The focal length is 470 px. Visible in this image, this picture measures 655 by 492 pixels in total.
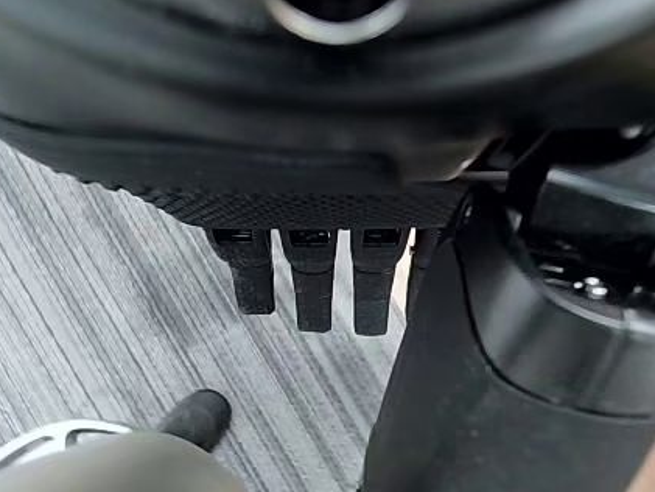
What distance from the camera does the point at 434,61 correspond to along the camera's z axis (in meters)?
0.05

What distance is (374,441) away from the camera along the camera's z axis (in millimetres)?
75

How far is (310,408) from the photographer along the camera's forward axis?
60.6cm

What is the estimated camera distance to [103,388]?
0.57 meters

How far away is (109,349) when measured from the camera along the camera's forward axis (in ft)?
1.92

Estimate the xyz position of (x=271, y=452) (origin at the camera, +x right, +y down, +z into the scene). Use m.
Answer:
(-0.072, 0.263, 0.580)

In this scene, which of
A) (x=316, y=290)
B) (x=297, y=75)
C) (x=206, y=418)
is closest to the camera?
(x=297, y=75)

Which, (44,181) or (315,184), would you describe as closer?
(315,184)

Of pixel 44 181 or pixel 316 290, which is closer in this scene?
pixel 316 290

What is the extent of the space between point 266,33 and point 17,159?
2.316 feet

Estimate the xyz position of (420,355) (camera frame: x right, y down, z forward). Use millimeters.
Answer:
(12, 15, 61)

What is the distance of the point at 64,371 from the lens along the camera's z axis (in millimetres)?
571

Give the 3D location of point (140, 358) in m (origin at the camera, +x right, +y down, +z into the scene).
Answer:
(-0.231, 0.141, 0.588)

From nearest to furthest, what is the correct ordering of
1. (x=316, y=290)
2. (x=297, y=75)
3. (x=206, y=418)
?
(x=297, y=75) < (x=316, y=290) < (x=206, y=418)

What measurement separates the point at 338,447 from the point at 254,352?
0.551ft

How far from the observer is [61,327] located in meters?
0.58

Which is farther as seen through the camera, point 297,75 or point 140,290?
point 140,290

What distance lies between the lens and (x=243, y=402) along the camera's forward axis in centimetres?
59.3

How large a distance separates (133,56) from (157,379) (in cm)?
59.9

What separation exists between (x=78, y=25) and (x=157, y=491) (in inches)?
4.06

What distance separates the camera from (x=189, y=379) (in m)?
0.59
